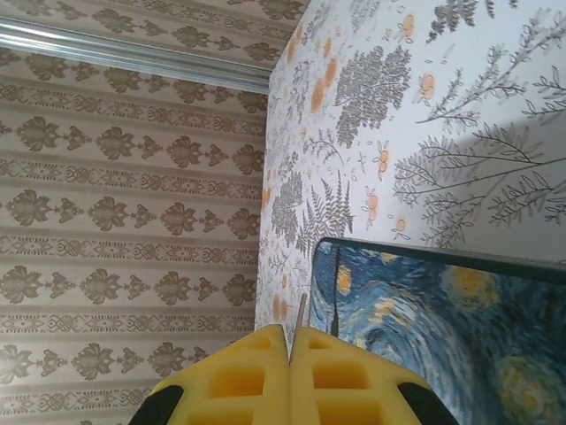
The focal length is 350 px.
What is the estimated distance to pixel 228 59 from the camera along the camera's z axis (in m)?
0.724

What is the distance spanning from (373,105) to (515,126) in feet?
0.463

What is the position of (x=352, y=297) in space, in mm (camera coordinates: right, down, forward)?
(28, 35, 142)

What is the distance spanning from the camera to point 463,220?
0.185 m

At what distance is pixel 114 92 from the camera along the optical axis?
0.696 metres

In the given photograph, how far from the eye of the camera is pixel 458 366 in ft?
0.318

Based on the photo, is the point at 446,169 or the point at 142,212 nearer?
the point at 446,169

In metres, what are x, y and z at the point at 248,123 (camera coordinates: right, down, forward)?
(-0.084, -0.198, 0.771)

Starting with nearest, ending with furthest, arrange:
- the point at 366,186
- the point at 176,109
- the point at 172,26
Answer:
the point at 366,186
the point at 172,26
the point at 176,109

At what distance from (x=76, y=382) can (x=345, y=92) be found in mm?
699

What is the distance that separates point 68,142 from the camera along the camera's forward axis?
66.7 cm

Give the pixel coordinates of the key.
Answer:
(301,312)

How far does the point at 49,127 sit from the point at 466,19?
0.730m

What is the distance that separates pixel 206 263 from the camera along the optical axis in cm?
72.5

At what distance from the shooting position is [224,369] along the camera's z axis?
71 millimetres

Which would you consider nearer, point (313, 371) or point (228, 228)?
point (313, 371)

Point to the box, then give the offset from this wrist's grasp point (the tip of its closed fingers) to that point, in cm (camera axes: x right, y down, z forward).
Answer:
(442, 336), offset (4.6, 0.1, 0.9)

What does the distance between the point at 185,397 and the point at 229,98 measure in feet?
2.507

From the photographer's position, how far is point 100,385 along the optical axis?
25.77 inches
